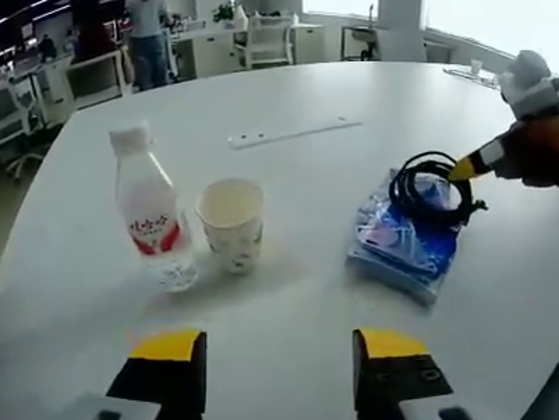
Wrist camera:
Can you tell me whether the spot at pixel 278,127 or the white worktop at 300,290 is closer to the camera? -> That's the white worktop at 300,290.
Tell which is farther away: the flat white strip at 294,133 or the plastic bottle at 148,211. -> Looks like the flat white strip.
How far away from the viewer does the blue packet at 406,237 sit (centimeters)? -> It's 29.1 centimeters away.
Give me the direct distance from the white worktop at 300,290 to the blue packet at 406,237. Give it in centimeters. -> Around 12.4 centimeters.
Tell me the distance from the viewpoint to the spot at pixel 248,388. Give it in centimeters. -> 20.8 centimeters from the camera.
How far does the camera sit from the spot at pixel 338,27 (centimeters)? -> 350.5 centimeters, roughly.
